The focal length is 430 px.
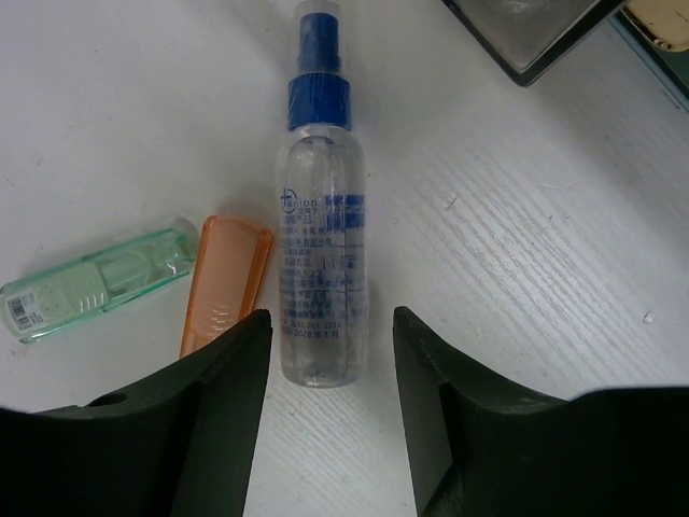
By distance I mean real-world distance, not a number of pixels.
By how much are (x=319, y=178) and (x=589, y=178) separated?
0.101 m

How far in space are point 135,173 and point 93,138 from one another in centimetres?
2.3

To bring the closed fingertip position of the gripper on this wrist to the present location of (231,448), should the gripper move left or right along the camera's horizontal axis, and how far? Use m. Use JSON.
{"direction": "left", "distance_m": 0.021}

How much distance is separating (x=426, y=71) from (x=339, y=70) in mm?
36

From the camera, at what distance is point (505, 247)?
16.3 centimetres

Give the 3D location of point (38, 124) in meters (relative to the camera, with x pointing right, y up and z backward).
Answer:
(-0.127, 0.056, -0.173)

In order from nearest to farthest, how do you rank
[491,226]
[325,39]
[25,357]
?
[325,39] < [491,226] < [25,357]

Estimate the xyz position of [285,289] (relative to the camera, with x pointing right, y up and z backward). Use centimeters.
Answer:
(-2.1, -1.0, -15.1)

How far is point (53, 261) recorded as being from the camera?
179 millimetres

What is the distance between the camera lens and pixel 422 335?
112mm

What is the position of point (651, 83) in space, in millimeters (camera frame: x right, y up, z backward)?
(110, 64, -152)

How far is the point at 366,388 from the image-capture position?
0.572 ft

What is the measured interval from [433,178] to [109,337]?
151 mm

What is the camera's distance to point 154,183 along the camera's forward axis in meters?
0.172

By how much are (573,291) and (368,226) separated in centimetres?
8.3

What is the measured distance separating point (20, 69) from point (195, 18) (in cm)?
7.6

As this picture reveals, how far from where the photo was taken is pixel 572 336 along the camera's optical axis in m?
0.165

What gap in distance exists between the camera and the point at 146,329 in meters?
0.179

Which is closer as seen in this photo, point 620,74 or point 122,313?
point 620,74

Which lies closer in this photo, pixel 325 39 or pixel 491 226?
pixel 325 39

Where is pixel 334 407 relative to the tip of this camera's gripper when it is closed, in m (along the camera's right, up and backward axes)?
(0.000, -0.041, -0.027)

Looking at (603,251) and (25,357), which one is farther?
(25,357)

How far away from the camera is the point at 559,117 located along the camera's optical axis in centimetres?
15.6

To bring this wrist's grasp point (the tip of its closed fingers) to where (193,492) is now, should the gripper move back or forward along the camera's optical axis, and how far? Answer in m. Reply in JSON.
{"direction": "back", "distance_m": 0.075}

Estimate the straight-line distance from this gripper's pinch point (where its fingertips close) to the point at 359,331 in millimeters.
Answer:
13

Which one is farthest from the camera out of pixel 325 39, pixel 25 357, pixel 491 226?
pixel 25 357

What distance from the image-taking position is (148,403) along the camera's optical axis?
6.9 centimetres
